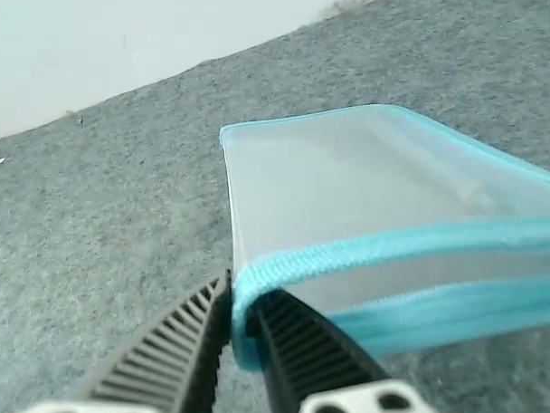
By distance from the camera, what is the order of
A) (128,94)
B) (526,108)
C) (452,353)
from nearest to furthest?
(452,353)
(526,108)
(128,94)

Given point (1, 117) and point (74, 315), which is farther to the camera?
point (1, 117)

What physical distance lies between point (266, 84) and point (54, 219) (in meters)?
0.194

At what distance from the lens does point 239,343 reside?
4.64 inches

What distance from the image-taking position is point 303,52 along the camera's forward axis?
13.18 inches

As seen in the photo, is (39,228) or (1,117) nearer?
(39,228)

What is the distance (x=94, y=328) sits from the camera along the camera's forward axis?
0.245 m

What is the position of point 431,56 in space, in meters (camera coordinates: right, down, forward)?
(0.109, -0.104, 0.286)

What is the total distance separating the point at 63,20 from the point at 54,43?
0.024 m

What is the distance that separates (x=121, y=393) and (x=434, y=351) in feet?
0.480

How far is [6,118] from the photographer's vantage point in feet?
1.302

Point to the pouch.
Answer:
(366, 181)

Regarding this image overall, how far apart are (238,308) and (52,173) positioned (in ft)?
0.976

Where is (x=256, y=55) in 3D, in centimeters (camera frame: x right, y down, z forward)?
(-1.6, -12.9, 35.1)

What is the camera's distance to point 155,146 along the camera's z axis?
1.060 ft

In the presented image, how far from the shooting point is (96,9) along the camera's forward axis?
33.2cm

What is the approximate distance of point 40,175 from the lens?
35.2cm

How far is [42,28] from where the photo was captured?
0.337 metres
